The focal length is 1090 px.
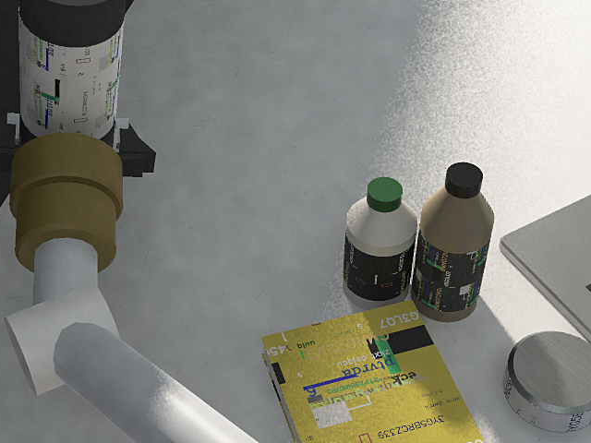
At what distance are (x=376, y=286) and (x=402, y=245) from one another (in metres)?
0.054

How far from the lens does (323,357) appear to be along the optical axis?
0.923 meters

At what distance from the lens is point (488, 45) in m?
1.266

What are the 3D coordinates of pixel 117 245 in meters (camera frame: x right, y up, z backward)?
(-0.171, -0.023, -1.045)

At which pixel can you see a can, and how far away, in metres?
[556, 381], 0.897 metres

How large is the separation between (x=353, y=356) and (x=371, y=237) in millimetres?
103

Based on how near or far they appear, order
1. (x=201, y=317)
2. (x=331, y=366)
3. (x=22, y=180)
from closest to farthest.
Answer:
(x=22, y=180)
(x=331, y=366)
(x=201, y=317)

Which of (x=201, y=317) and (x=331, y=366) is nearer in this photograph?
(x=331, y=366)

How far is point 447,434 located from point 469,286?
5.61 inches

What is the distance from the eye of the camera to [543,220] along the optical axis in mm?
1056

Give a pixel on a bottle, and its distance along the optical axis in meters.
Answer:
(379, 246), 0.928 meters

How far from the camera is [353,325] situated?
948 mm

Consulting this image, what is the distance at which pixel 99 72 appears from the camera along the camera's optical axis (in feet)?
2.625

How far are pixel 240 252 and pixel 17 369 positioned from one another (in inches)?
9.27

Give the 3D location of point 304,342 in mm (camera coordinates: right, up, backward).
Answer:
(8, -105, -934)

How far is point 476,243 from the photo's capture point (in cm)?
91.0

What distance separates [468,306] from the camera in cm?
97.6

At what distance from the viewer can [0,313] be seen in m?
0.986
